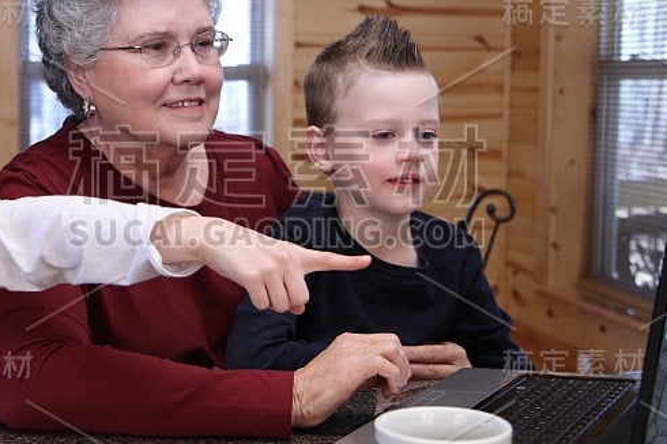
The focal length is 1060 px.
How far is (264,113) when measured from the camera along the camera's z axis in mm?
4008

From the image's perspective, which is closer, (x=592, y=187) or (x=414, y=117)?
(x=414, y=117)

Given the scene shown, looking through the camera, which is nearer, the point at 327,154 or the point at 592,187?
the point at 327,154

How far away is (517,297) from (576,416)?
127 inches

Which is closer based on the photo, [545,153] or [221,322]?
[221,322]

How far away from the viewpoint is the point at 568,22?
12.7 feet

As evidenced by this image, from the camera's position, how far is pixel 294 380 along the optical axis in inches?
43.7

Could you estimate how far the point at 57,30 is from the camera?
143 centimetres

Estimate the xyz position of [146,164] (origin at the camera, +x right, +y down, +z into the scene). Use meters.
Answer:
(-0.26, -0.08, 1.48)

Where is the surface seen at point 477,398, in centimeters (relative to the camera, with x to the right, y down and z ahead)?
(15, 19, 116)

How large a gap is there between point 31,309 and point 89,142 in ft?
1.15

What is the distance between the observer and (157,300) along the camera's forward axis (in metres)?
1.40

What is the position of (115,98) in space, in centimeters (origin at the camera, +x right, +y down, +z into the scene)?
(-30, -17, 142)

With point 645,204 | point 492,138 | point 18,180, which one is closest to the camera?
point 18,180

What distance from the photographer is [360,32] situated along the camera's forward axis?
1547 mm

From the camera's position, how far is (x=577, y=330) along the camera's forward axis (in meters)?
3.83

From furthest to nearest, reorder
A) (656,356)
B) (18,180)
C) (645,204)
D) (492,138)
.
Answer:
(492,138) > (645,204) > (18,180) > (656,356)

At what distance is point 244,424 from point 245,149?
0.69 metres

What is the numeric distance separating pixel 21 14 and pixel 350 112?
2.49 meters

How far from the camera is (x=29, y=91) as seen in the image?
374cm

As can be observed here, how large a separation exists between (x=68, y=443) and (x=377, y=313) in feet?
1.79

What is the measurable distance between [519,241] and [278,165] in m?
2.64

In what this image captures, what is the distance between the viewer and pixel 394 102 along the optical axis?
1464 millimetres
